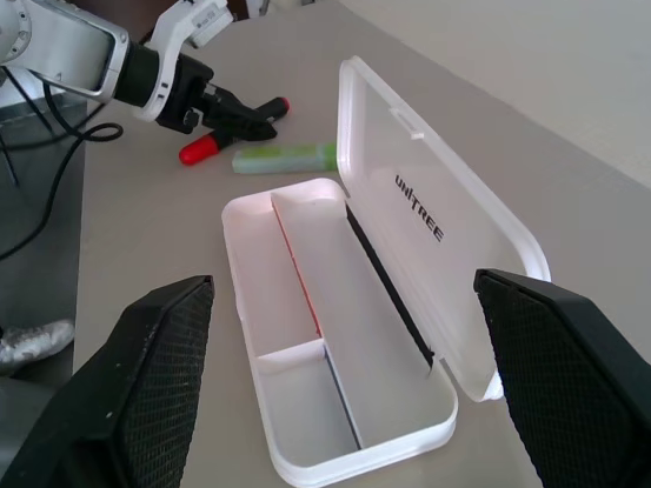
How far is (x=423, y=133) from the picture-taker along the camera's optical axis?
0.668 feet

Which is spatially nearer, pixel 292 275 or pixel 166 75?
pixel 292 275

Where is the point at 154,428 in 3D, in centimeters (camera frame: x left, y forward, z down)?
(2.4, 6.5, 2.7)

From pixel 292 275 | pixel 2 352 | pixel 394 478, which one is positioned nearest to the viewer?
pixel 394 478

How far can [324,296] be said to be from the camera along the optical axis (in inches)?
10.75

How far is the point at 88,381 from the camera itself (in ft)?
0.201

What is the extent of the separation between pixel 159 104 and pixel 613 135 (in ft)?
1.177

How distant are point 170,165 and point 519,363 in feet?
1.234

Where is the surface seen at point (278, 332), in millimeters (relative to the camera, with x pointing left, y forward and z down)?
(26, 257, 49)

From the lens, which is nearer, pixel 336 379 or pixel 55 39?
pixel 336 379

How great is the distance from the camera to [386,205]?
27.1cm

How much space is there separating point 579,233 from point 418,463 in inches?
7.31

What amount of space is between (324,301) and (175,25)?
0.781 ft

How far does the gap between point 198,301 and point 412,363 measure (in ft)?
0.546

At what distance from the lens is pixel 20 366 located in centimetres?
116.9

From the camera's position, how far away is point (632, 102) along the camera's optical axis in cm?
40.9

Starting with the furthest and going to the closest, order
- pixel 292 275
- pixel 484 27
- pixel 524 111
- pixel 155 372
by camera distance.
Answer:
pixel 484 27 > pixel 524 111 > pixel 292 275 > pixel 155 372

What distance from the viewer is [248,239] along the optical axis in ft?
1.046

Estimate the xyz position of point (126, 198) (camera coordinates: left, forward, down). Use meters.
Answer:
(0.163, 0.375, -0.038)

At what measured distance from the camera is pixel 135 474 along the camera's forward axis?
6.0 cm

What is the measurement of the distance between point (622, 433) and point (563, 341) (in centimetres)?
1.5

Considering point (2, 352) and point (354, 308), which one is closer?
point (354, 308)

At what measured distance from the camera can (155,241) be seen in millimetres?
329
